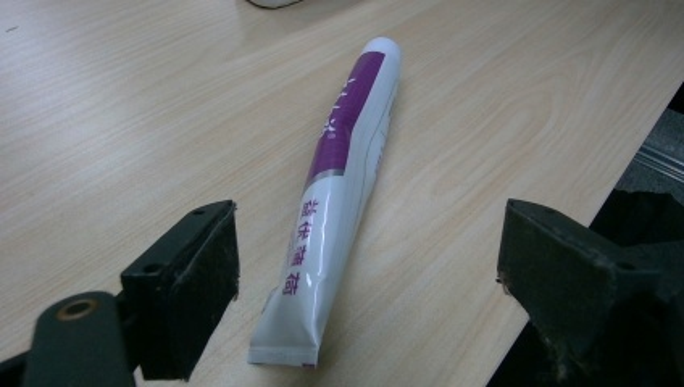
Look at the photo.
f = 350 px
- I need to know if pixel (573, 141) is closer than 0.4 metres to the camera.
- Yes.
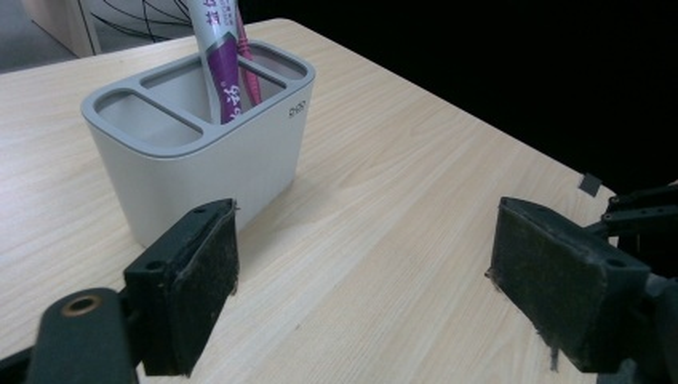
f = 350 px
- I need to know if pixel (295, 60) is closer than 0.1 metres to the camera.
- No.
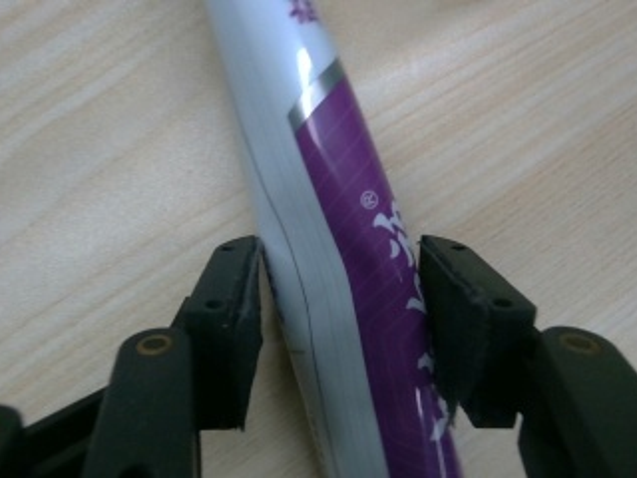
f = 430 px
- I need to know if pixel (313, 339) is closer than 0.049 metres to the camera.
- No.
